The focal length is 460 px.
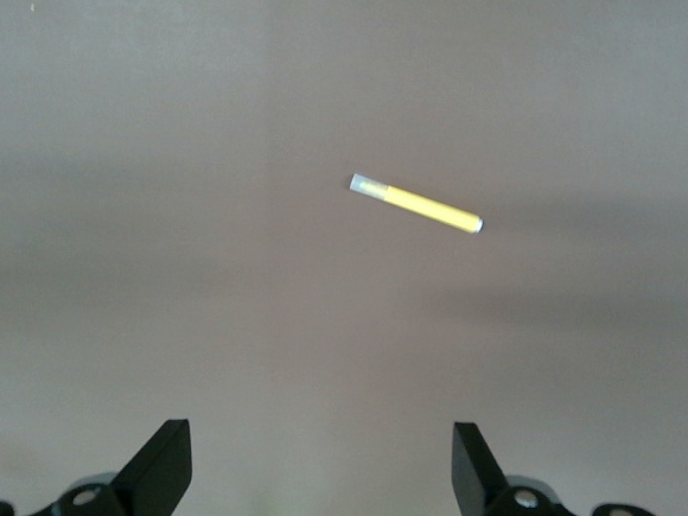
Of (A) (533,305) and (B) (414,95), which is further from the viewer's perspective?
(A) (533,305)

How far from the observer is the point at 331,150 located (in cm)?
43.9

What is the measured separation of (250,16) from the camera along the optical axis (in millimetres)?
407

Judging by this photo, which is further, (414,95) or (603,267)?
(603,267)

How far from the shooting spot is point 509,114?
1.352ft

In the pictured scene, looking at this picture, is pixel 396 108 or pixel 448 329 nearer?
pixel 396 108

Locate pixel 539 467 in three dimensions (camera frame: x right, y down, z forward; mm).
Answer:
(235, 253, 538)

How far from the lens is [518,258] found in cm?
45.5

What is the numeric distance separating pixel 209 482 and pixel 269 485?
8.0 cm

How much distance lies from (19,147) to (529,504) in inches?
21.54

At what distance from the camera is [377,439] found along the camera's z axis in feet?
1.79

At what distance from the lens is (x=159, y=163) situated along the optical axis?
46.0 centimetres

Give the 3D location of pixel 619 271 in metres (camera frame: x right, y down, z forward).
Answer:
(0.276, 0.013, 0.448)

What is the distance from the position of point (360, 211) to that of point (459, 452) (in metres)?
0.34

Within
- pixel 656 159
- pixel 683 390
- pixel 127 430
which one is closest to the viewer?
pixel 656 159

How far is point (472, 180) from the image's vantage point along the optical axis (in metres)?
0.43

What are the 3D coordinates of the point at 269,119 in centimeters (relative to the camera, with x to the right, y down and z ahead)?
(-6.9, -13.0, 43.5)

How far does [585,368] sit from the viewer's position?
0.49 metres

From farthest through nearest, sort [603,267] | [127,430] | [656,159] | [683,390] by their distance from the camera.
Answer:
[127,430] > [683,390] > [603,267] > [656,159]

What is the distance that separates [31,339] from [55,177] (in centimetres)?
20.7

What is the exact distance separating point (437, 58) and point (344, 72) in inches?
3.25

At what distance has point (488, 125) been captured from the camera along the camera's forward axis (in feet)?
1.37

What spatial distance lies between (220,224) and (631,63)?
16.03 inches
